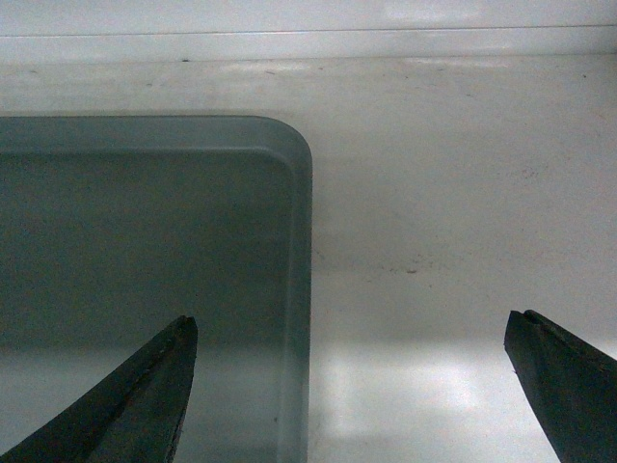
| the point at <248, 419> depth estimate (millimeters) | 134 |
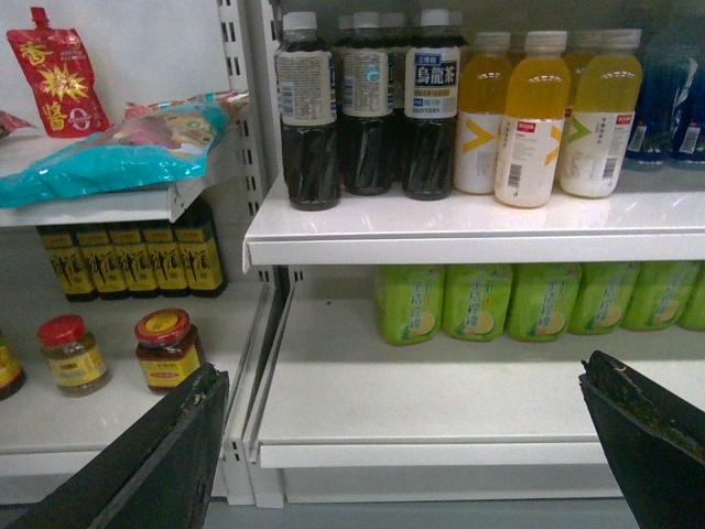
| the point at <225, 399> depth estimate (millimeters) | 108 |
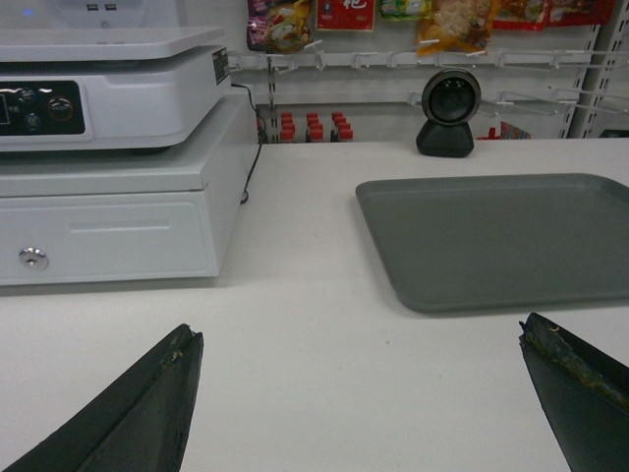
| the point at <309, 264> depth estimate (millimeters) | 396 |
